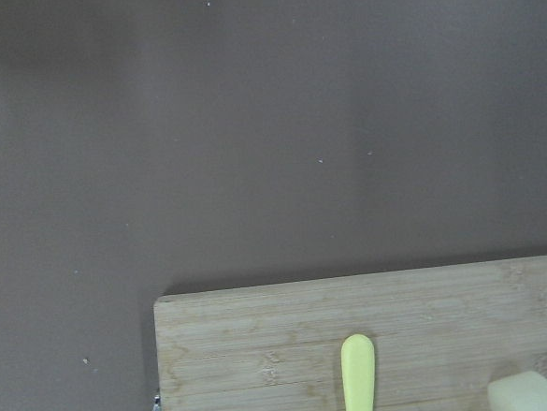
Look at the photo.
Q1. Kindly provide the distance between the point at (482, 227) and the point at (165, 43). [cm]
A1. Roughly 25.8 cm.

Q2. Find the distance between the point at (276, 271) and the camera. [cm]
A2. Roughly 29.9 cm.

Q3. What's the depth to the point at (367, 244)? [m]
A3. Roughly 0.304 m.

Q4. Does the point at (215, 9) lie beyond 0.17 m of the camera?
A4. Yes.

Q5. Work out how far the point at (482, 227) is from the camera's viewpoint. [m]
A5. Roughly 0.311 m.

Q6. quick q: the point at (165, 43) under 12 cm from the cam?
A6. No.

